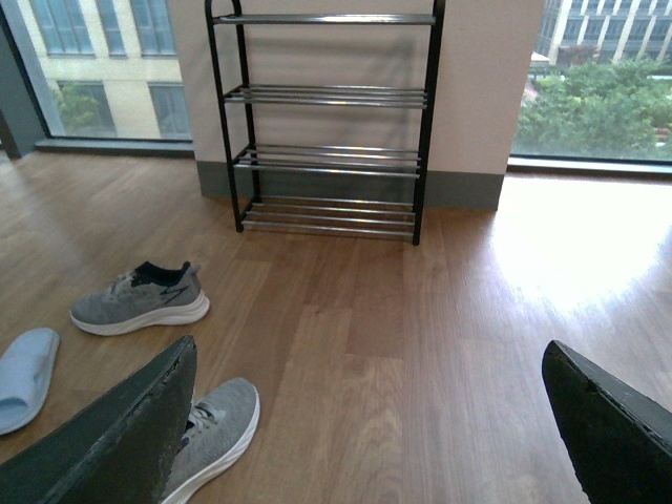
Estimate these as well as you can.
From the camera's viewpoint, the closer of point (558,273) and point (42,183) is point (558,273).
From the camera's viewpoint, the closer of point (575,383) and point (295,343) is point (575,383).
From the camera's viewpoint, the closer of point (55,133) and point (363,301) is point (363,301).
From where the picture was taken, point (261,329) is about 32.8 in away.
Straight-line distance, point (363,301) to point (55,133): 68.6 in.
